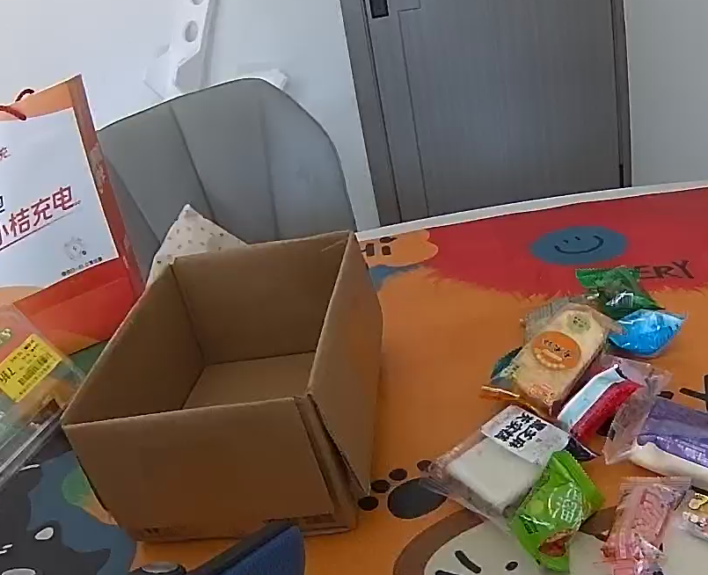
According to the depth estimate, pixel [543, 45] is 1.98 meters from the camera.
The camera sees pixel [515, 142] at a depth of 2.13 meters.
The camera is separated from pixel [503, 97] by 2.07 meters.
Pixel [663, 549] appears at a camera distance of 0.29 meters.
